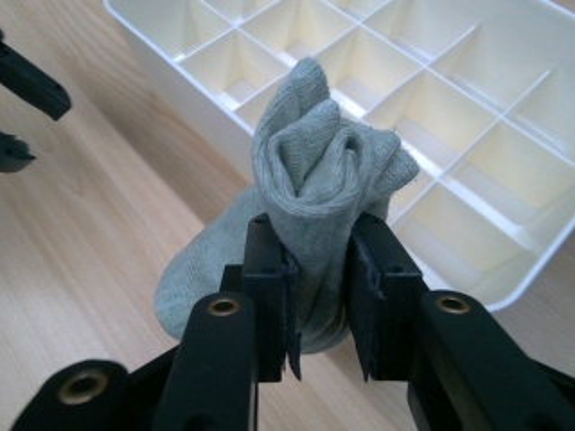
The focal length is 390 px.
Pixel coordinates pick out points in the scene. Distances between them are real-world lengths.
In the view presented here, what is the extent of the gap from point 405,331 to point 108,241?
0.226 metres

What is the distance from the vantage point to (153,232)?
0.256 meters

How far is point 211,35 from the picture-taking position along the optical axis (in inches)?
11.84

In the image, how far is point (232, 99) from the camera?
0.988 feet

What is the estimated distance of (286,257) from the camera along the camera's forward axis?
3.32 inches

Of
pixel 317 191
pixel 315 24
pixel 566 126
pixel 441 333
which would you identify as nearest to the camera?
pixel 441 333

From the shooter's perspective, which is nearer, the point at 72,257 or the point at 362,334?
the point at 362,334

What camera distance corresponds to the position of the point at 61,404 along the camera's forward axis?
0.165ft

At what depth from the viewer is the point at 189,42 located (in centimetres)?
31.4

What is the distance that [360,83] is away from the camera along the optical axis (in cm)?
30.6

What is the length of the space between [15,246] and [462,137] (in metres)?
0.308

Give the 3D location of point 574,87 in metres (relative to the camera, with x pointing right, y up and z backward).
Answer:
(0.185, 0.083, -0.254)

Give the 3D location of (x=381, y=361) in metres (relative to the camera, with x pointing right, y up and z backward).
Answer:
(0.019, -0.029, -0.077)

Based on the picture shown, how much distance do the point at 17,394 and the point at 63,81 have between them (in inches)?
9.26

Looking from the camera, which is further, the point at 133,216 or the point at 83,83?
the point at 83,83

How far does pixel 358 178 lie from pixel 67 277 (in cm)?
22.6

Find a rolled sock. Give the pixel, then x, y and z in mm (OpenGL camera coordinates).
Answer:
(322,171), at (8, 10, -86)

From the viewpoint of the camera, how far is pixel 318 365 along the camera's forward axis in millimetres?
221
